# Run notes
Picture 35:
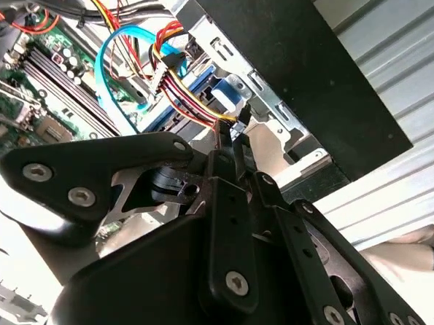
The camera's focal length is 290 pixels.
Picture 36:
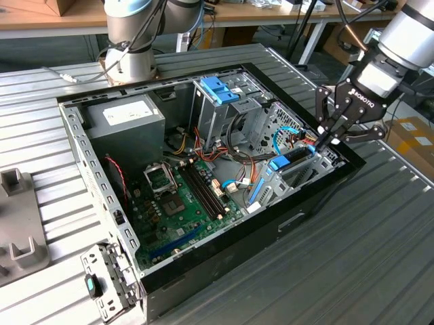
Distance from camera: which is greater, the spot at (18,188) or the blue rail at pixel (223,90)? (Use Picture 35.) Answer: blue rail at pixel (223,90)
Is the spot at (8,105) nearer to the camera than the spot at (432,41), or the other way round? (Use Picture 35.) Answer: spot at (432,41)
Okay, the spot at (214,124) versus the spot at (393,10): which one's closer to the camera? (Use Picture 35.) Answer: spot at (214,124)
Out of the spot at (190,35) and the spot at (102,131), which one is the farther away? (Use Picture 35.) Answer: spot at (102,131)
